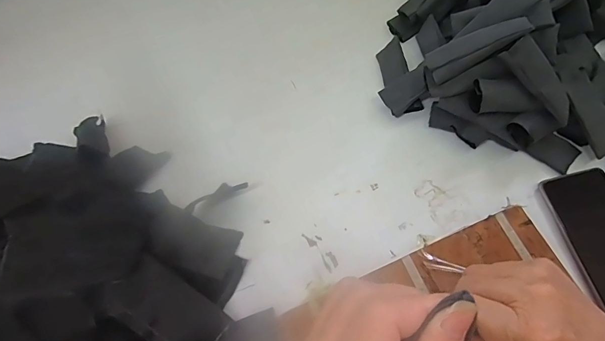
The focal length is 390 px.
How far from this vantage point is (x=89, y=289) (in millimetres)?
379

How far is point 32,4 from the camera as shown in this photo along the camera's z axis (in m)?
0.80

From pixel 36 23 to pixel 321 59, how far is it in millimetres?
593

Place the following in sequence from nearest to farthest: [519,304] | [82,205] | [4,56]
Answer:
[519,304] → [82,205] → [4,56]

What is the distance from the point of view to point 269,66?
579 mm

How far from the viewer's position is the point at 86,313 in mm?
375

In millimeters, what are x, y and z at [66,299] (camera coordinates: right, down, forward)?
(-197, 108, 373)

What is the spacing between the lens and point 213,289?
0.41 metres

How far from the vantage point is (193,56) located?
2.077 ft

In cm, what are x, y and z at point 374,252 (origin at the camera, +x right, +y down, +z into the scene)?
(7.8, 8.5, 41.4)

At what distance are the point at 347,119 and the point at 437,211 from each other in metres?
0.16

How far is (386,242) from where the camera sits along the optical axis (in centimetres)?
41.5

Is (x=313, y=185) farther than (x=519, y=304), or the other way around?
(x=313, y=185)

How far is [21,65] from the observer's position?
794 mm

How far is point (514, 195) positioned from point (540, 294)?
249 mm

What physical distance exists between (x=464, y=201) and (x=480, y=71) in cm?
14.2

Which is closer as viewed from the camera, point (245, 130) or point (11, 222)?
point (11, 222)

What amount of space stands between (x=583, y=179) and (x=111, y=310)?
47.8cm

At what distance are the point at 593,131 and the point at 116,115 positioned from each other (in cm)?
59.1

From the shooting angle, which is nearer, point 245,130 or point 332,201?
point 332,201

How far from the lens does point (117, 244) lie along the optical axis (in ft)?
1.32

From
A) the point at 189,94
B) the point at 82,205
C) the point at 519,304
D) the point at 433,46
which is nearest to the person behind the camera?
the point at 519,304

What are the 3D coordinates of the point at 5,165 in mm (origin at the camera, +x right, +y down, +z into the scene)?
(-326, -8, 490)
